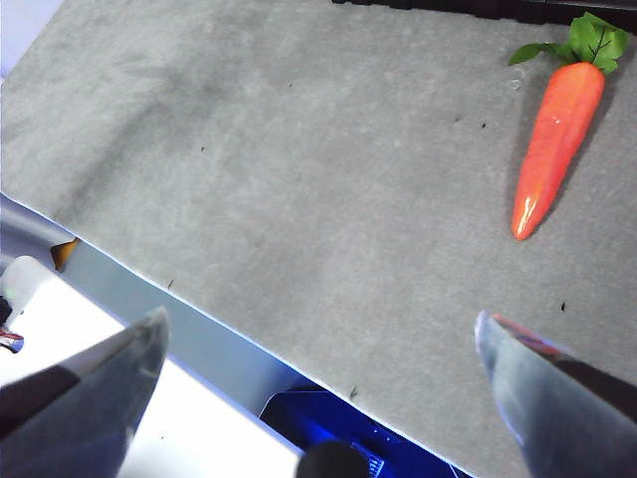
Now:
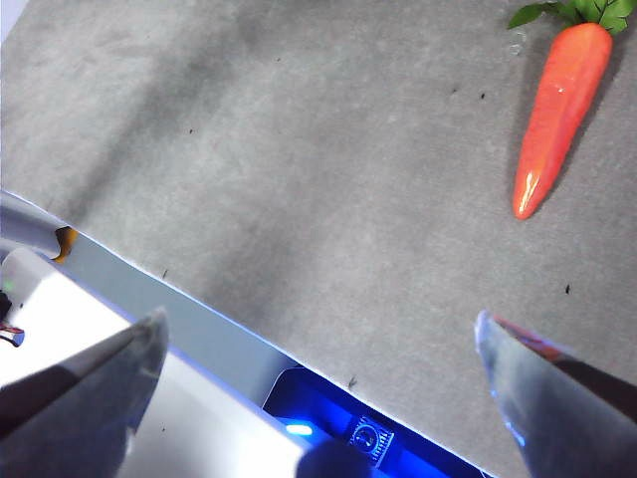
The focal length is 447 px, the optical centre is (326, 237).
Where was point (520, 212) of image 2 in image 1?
[518, 233]
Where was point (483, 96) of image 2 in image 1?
[484, 125]
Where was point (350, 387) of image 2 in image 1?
[352, 398]
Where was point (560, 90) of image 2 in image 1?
[557, 121]
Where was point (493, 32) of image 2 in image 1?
[494, 68]
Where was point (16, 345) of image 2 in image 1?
[14, 351]
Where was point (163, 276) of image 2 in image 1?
[168, 286]
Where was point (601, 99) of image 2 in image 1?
[594, 131]
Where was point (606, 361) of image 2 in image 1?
hidden
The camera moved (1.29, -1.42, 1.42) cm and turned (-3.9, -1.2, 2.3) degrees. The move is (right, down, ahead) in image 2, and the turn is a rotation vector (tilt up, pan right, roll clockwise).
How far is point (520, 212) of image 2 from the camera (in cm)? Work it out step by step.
Match in image 1: (518, 233)
Lens distortion: small
Without the rotation = (518, 233) rotated by (3.9, 1.2, -2.3) degrees = (529, 194)
Shift in y = 194 - 212 = -18 px
Pixels from centre = 194 - 237 = -43 px
Depth = (focal length * move down - pixels from centre * move ahead) / shift = (447 * (-1.42) - (-43) * 1.42) / (-18) = (-634.74 - (-61.06)) / (-18) = -573.68 / (-18) = 31.9 cm
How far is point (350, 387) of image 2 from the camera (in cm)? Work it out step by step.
Match in image 1: (352, 398)
Lens distortion: small
Without the rotation = (352, 398) rotated by (3.9, 1.2, -2.3) degrees = (366, 363)
Shift in y = 363 - 387 = -24 px
Pixels from centre = 363 - 237 = 126 px
Depth = (focal length * move down - pixels from centre * move ahead) / shift = (447 * (-1.42) - 126 * 1.42) / (-24) = (-634.74 - 178.92) / (-24) = -813.66 / (-24) = 33.9 cm
